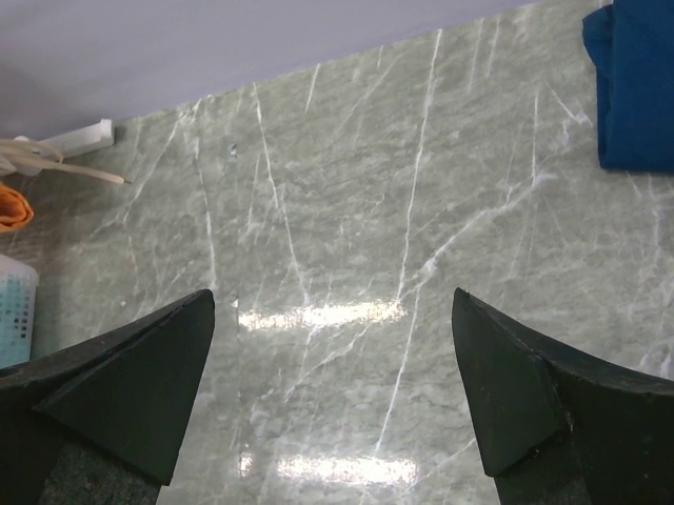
Let me know whether point (x=149, y=339) is farther from the camera than 8 in. (Y/N)

N

Depth estimate for point (x=139, y=125), please. In inches, please. Leave out the unit.

23.6

is the camera less than 35 in away from point (x=429, y=422)
(Y/N)

Y

Say the depth of point (x=574, y=208). In inches, please. Leave out the unit.

15.4

Calculate the distance from point (x=429, y=422) to point (x=149, y=339). In inches, please. Leave out the unit.

14.1

Give the 3D distance separating point (x=194, y=340) and point (x=574, y=208). In inches, please. Leave out the unit.

14.9

Which is closer: point (x=194, y=340), point (x=524, y=193)?

point (x=194, y=340)

